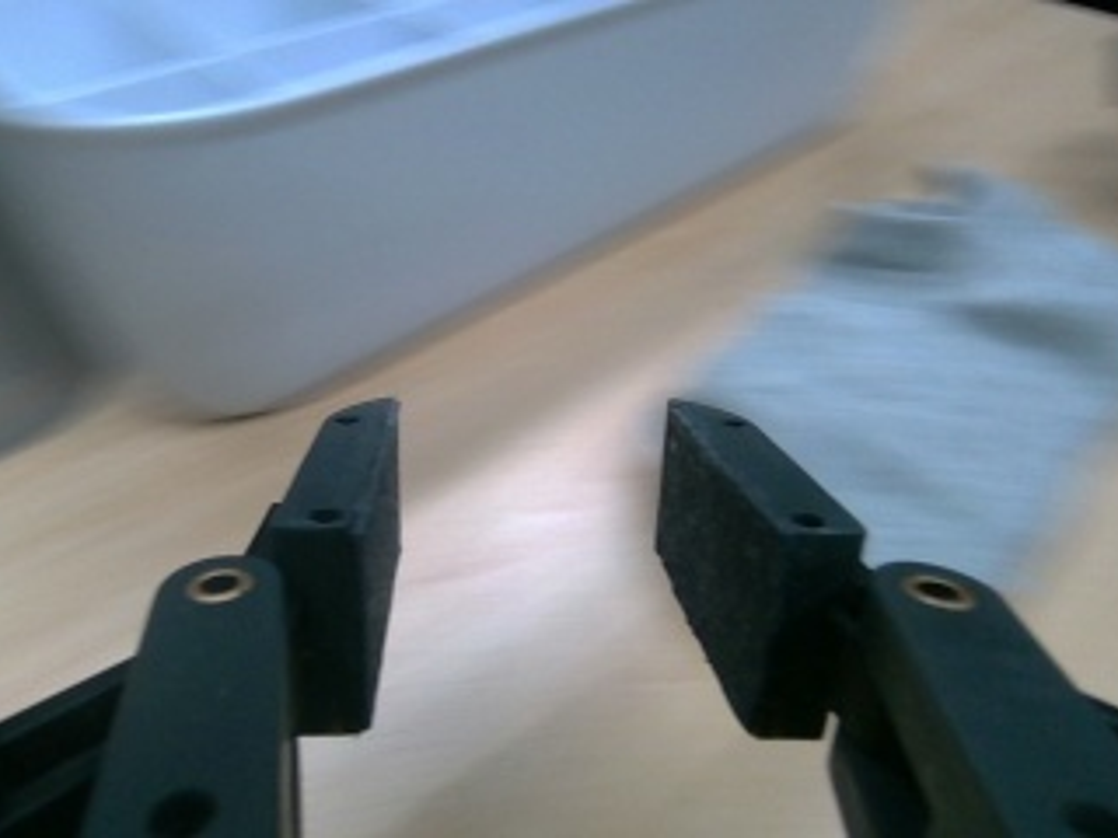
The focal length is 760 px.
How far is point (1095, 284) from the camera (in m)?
0.225
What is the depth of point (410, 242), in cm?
17.4
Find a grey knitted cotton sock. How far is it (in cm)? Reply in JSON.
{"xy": [966, 347], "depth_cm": 20.8}
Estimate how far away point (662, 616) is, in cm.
15.0
